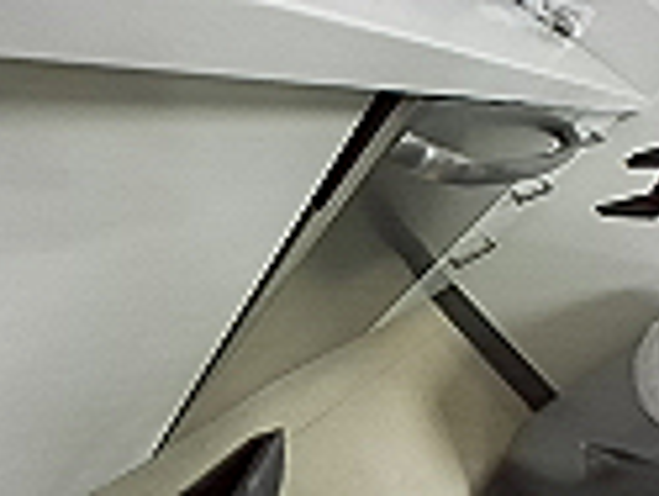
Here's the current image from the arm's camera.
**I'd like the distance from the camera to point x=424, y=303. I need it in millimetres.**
roughly 1663 millimetres

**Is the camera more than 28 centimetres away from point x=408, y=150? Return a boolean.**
true

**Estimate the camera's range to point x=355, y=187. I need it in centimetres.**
roughly 44.1 centimetres

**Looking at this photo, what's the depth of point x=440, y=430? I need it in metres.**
roughly 1.297 metres

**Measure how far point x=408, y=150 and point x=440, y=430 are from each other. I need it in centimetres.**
roughly 107.4 centimetres

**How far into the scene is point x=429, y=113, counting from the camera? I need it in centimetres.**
roughly 40.8 centimetres

